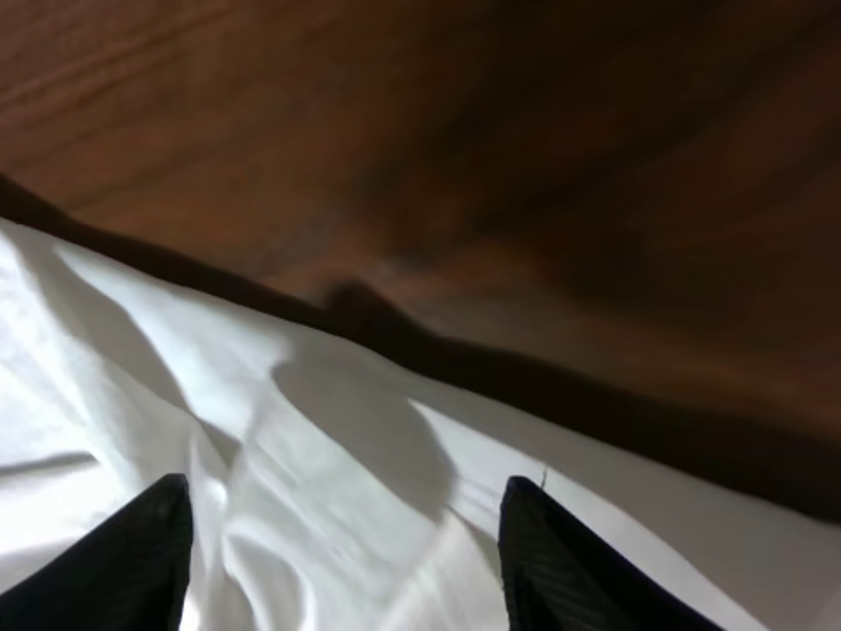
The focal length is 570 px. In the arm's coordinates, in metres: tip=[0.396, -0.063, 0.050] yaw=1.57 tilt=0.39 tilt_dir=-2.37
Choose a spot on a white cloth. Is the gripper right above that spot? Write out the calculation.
White cloth: at (62, 377)
Going straight down, the gripper lands at: (411, 410)
Offset right in the image ≈ -0.115 m
Offset up in the image ≈ 0.000 m
Image right, in the arm's axes = (cos(yaw), sin(yaw)) = (cos(1.57), sin(1.57)) = (0.001, 1.000)
Image up, in the arm's axes = (-sin(yaw), cos(yaw)) = (-1.000, 0.001)
Move = offset right × image right + offset up × image up = -0.115 × (0.001, 1.000) + 0.000 × (-1.000, 0.001) = (0.000, -0.115) m
New position = tip + move = (0.396, -0.063) + (0.000, -0.115) = (0.396, -0.178) m
Length of the move = √(0.000² + (-0.115)²) = 0.115 m
Lined up (within 0.02 m)? 0.115 ≥ 0.02, so no
